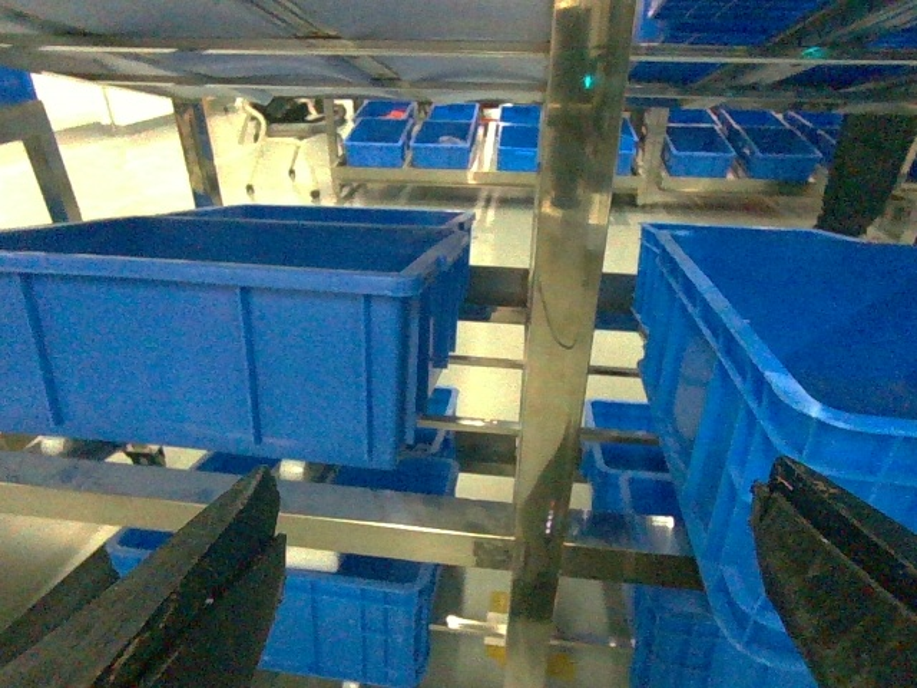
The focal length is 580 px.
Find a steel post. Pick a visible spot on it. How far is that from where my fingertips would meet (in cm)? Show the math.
Where the fingertips would meet: at (524, 489), depth ~ 10.0 cm
Steel post: at (566, 330), depth ~ 34.9 cm
Forward = object depth - fingertip depth = 34.9 - 10.0 = 24.9 cm
Right of the fingertips ~ 4.7 cm
Down from the fingertips ~ -4.0 cm
Straight-line distance = sqrt(forward**2 + right**2 + down**2) = sqrt(24.9**2 + 4.7**2 + (-4.0)**2) = 25.7 cm
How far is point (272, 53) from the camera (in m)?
0.55
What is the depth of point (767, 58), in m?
0.59
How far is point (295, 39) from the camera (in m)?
0.53
